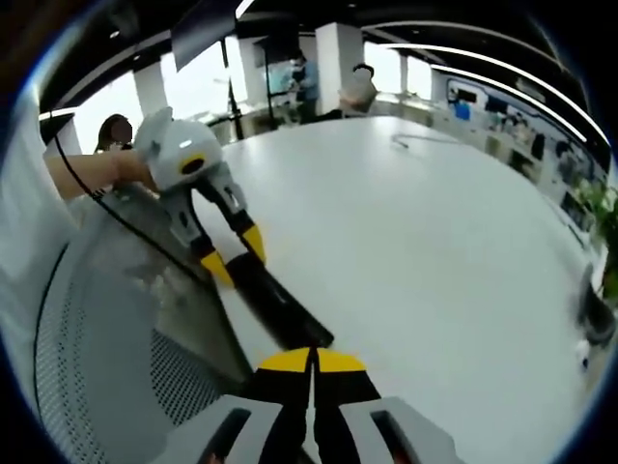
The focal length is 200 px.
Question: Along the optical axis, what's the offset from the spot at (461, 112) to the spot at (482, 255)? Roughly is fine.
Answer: -147 cm.

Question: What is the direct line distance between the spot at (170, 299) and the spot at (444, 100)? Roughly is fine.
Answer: 516 cm.

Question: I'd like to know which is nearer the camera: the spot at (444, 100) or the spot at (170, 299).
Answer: The spot at (170, 299).

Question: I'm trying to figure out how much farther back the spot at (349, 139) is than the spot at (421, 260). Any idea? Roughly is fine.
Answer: 36 cm.

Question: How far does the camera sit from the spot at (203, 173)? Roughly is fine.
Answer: 19 cm.

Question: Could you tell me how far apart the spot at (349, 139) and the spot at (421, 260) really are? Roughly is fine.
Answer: 51 cm.

